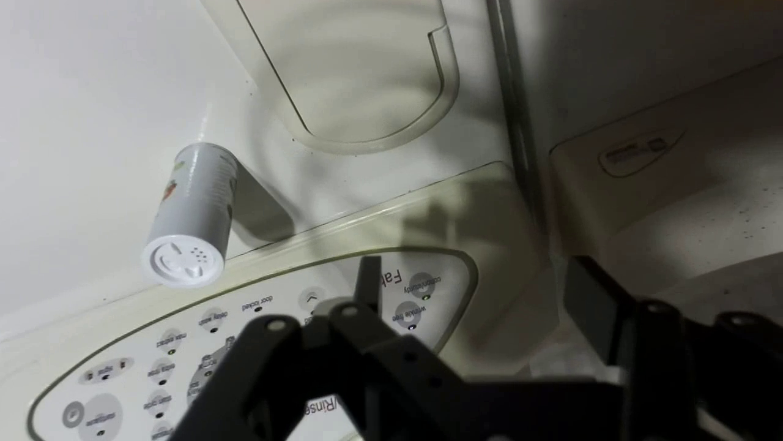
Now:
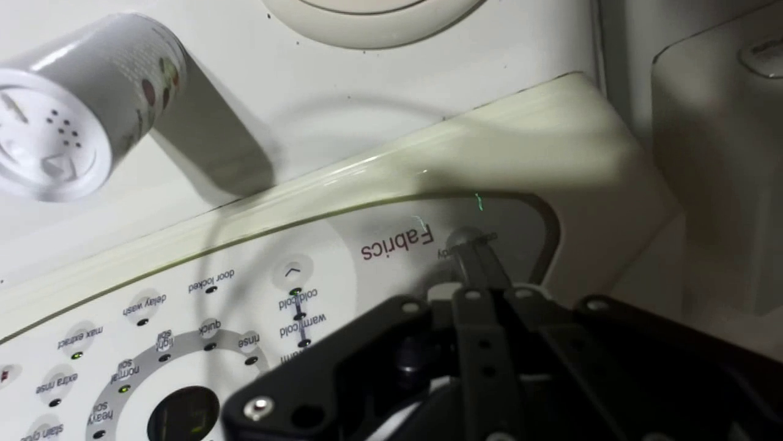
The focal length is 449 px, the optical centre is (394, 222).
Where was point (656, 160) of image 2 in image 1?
[554, 209]
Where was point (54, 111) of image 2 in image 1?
[195, 248]
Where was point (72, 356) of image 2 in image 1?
[168, 352]
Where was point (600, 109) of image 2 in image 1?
[509, 192]
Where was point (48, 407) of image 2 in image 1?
[158, 385]
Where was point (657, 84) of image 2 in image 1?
[552, 168]
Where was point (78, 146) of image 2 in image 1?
[205, 261]
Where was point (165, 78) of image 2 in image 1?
[232, 190]
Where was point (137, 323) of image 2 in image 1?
[210, 331]
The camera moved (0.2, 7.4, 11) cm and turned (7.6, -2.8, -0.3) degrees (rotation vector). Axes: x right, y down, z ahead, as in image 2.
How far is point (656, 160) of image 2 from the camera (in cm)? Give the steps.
Match in image 1: (554, 209)
Lens distortion: small
With the camera's turn undone = (554, 209) rotated by (-7.6, 2.8, 0.3) degrees = (580, 270)
Shift in y = 270 - 160 = 110 px
Pixels from centre = 270 - 222 = 48 px
Depth = (focal length × move down - pixels from centre × move ahead) / shift = (449 × 7.4 - 48 × 11) / 110 = (3322.6 - 528) / 110 = 2794.6 / 110 = 25.4 cm
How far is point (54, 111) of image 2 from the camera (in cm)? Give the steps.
Match in image 1: (195, 248)
Lens distortion: small
With the camera's turn undone = (195, 248) rotated by (-7.6, 2.8, 0.3) degrees = (217, 306)
Shift in y = 306 - 111 = 195 px
Pixels from centre = 306 - 222 = 84 px
Depth = (focal length × move down - pixels from centre × move ahead) / shift = (449 × 7.4 - 84 × 11) / 195 = (3322.6 - 924) / 195 = 2398.6 / 195 = 12.3 cm
